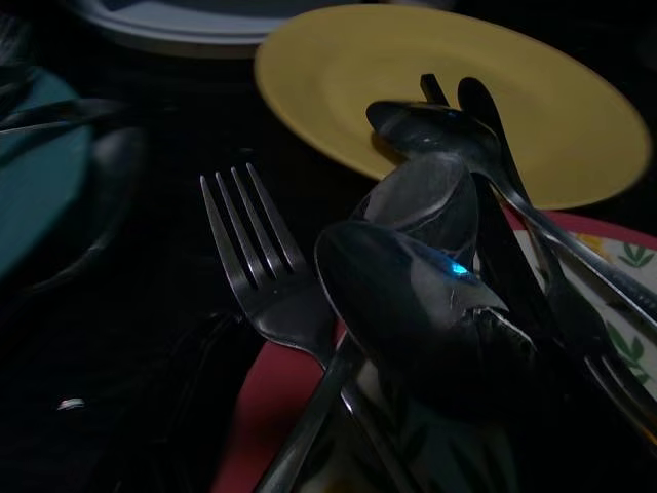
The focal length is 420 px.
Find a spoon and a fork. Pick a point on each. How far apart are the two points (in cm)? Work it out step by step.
Spoon: pixel (457, 329), depth ~ 8.5 cm
Fork: pixel (279, 295), depth ~ 12.5 cm
Gap in the image plane ~ 4.1 cm
Depth gap = 12.5 - 8.5 = 4.0 cm
Distance = sqrt(gap in the image plane**2 + depth gap**2) = sqrt(4.1**2 + 4.0**2) = 5.7 cm
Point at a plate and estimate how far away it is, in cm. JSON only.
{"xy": [334, 61], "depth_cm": 25.4}
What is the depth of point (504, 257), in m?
0.131
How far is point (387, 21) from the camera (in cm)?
28.4
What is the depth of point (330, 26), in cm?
26.9
